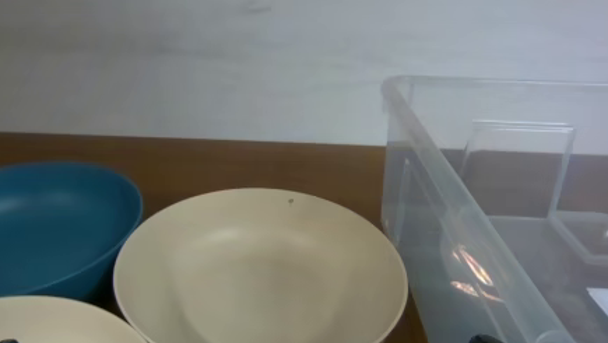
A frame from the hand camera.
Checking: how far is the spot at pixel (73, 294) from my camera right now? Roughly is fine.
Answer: roughly 30 cm
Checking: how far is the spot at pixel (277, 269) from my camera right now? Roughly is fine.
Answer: roughly 38 cm
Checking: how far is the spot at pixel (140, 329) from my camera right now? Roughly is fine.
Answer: roughly 25 cm
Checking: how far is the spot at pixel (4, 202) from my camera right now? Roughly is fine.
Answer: roughly 41 cm
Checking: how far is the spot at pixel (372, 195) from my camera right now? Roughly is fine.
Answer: roughly 51 cm
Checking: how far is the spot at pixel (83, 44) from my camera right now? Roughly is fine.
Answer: roughly 56 cm
